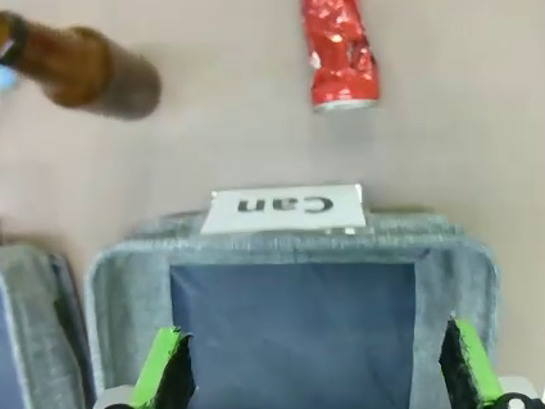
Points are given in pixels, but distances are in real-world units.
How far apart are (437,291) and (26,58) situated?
1.082 feet

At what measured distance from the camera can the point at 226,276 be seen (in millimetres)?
373

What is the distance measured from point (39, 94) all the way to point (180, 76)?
0.138 metres

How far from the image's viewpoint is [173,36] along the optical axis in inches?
14.62

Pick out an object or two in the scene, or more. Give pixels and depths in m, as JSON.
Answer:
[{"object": "Can basket", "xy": [439, 286], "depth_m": 0.351}, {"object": "red can", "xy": [336, 30], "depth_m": 0.324}]

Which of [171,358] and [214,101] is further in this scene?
[214,101]

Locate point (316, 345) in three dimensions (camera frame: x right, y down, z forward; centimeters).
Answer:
(3.5, 11.8, 37.5)

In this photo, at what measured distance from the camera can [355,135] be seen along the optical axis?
0.367 metres

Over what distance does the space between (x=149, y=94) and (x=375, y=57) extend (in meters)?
0.183

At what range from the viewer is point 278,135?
372mm

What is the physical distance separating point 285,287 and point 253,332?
0.048 metres

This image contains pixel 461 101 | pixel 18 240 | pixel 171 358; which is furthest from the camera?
pixel 18 240

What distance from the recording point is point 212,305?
37.7 cm

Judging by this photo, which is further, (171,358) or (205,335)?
(205,335)

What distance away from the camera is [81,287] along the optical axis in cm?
39.4

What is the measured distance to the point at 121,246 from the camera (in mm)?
298

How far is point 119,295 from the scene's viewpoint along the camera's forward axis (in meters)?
0.361

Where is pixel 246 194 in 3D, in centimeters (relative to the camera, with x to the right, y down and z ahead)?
(-2.0, -0.8, 36.6)
